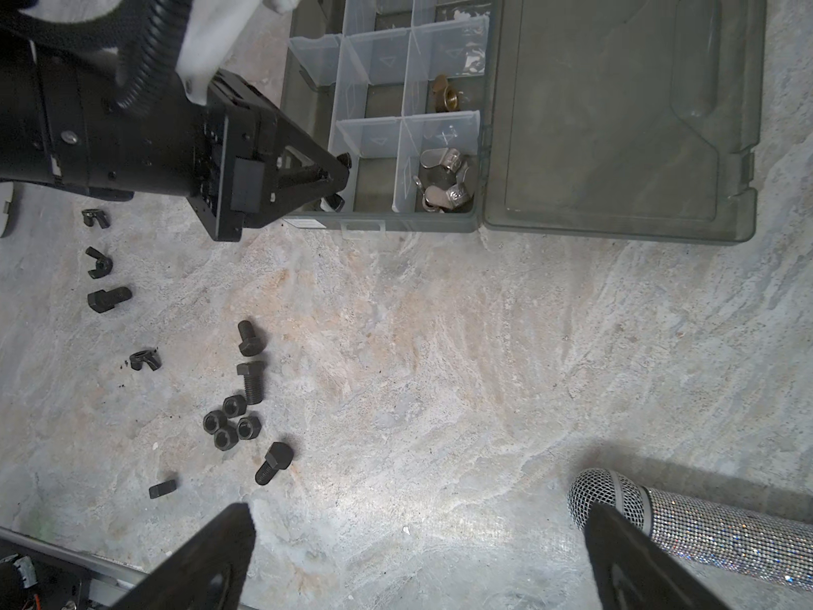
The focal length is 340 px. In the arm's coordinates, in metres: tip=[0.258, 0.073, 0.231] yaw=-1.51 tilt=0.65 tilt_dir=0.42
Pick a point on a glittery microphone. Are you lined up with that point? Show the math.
Glittery microphone: pixel (801, 549)
Spot straight below the gripper: (479, 420)
Offset right in the image: about 0.204 m
Offset up in the image: about -0.066 m
Image right, in the arm's axes = (cos(yaw), sin(yaw)) = (cos(-1.51), sin(-1.51)) = (0.061, -0.998)
Image up, in the arm's axes = (-sin(yaw), cos(yaw)) = (0.998, 0.061)
Move = offset right * image right + offset up * image up = 0.204 * (0.061, -0.998) + (-0.066) * (0.998, 0.061) = (-0.053, -0.208) m
New position = tip + move = (0.258, 0.073) + (-0.053, -0.208) = (0.205, -0.135) m
Length of the move = sqrt((-0.053)^2 + (-0.208)^2) = 0.215 m
Lined up (within 0.02 m)? 0.215 >= 0.02, so no
